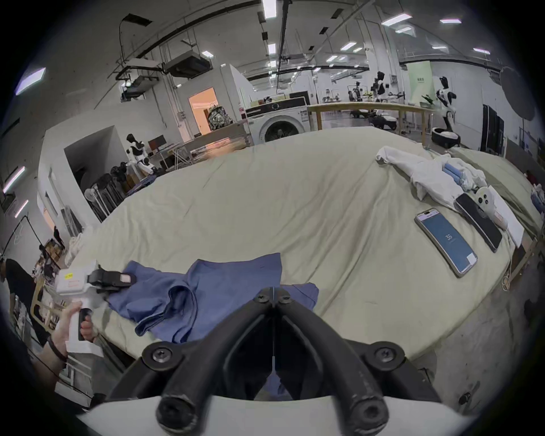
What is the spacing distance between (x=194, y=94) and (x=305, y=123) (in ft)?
20.126

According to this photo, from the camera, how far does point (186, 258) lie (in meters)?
0.310

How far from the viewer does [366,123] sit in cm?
417.0

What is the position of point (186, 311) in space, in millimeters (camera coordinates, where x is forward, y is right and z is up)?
(199, -133, -144)

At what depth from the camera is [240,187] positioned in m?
0.504

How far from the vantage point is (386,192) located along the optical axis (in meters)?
0.314

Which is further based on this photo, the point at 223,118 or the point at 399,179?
the point at 223,118

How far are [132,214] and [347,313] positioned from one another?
0.940 metres

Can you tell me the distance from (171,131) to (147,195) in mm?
5962

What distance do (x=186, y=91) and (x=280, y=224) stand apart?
7.391 meters

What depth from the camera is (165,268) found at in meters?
0.298

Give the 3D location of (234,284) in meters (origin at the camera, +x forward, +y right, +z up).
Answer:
(0.230, -0.058, -0.102)

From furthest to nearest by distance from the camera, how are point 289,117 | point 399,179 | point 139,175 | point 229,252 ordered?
point 139,175
point 289,117
point 399,179
point 229,252

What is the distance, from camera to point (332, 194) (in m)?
0.360

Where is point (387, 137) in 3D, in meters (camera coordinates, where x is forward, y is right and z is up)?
(0.644, 0.609, 0.428)

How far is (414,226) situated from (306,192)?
0.853 ft

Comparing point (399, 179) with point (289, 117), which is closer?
point (399, 179)

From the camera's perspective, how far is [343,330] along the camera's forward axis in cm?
15.4

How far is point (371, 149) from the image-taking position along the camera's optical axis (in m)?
0.532

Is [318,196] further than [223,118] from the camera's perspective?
No

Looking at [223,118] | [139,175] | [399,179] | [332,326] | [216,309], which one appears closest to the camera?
[332,326]

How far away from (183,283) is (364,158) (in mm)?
616

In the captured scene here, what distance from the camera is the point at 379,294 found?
17.0 centimetres
